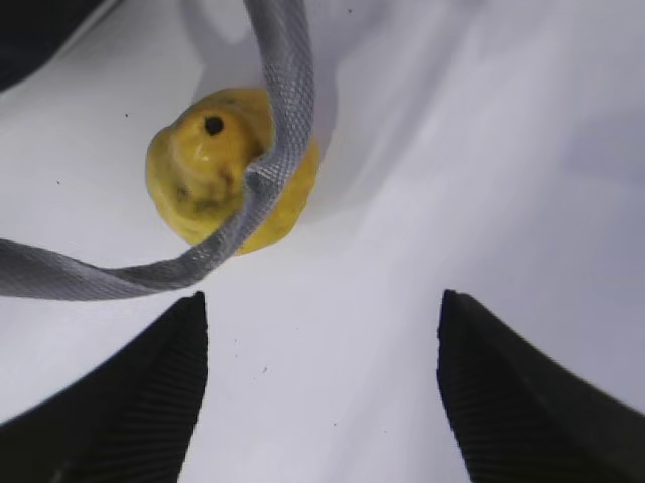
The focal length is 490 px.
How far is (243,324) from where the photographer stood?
292mm

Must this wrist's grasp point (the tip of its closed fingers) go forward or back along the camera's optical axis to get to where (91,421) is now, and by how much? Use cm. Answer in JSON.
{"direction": "back", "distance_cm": 5.1}

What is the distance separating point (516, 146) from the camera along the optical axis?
0.28 meters

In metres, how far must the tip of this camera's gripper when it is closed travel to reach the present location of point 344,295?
0.17

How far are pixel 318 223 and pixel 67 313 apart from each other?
0.530 feet

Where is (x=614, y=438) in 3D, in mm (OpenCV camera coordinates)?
(38, 28, 65)

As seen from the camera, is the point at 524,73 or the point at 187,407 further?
the point at 524,73

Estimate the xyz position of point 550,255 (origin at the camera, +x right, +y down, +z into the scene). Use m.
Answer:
(0.126, 0.018, 0.278)

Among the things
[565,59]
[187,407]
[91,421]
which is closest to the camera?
[91,421]

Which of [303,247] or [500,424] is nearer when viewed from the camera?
[500,424]

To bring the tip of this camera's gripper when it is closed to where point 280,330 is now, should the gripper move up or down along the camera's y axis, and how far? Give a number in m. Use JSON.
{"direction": "down", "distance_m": 0.038}

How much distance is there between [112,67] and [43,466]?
0.29 m

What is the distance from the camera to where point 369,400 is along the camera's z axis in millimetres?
285

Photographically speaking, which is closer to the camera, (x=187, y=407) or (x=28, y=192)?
(x=187, y=407)

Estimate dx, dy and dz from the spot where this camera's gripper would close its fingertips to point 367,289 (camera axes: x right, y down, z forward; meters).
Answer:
(0.026, 0.013, 0.165)

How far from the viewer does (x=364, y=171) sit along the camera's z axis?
0.29 m

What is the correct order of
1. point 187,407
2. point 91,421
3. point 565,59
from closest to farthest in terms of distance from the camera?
point 91,421 < point 187,407 < point 565,59

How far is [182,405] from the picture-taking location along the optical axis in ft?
0.34

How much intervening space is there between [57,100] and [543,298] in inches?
12.12

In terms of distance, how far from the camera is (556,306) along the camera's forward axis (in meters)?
0.28

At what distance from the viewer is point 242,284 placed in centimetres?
29.2

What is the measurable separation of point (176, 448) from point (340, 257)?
19.4 cm

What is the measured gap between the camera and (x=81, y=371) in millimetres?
300

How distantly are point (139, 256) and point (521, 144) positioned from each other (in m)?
0.23

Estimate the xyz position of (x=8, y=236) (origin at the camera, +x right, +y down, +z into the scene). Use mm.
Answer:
(-192, 8, 303)

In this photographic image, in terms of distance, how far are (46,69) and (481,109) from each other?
0.26 metres

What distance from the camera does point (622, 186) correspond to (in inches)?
10.86
